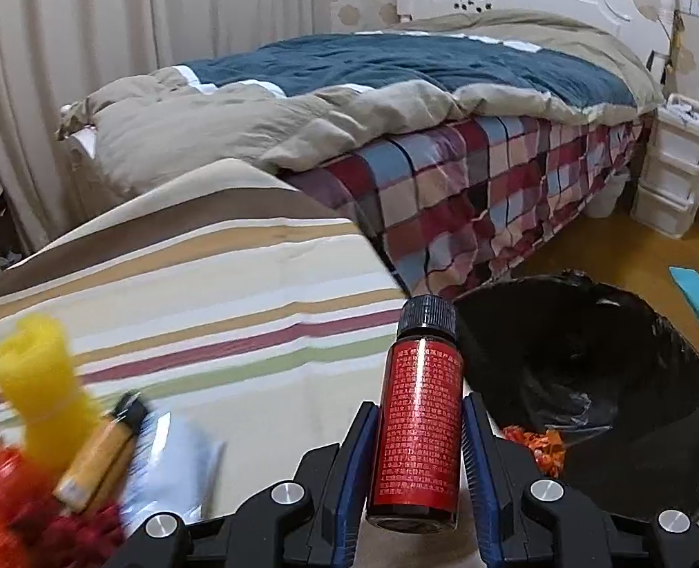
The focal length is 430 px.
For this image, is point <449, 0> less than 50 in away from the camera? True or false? False.
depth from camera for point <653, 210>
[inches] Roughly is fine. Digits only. 56
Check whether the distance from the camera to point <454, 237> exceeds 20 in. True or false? True.
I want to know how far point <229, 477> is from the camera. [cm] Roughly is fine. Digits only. 17
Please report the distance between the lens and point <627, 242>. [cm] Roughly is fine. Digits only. 139
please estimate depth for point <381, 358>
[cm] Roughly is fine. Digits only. 22
